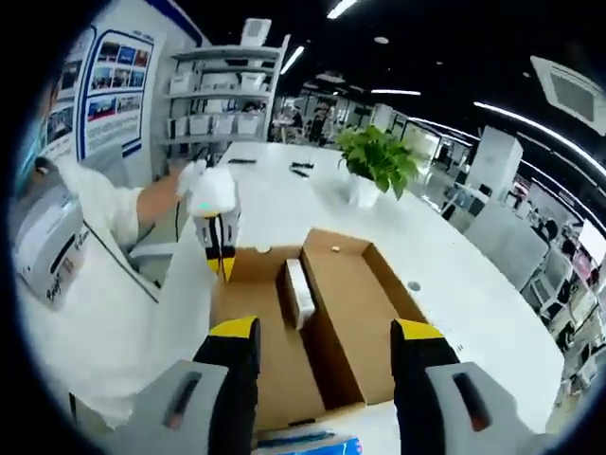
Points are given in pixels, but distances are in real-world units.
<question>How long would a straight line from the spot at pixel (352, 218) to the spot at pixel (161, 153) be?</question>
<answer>Approximately 2806 mm.</answer>
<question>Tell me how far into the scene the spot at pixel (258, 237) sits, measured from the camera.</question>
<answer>It's 524 mm away.</answer>
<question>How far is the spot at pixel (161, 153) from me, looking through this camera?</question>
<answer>The spot at pixel (161, 153) sits about 1948 mm away.</answer>
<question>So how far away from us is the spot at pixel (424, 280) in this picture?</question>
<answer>About 503 mm from the camera.</answer>
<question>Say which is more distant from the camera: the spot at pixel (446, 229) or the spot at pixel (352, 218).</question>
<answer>The spot at pixel (446, 229), by depth.</answer>
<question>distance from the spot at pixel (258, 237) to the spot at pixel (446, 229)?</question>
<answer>858 mm or so.</answer>
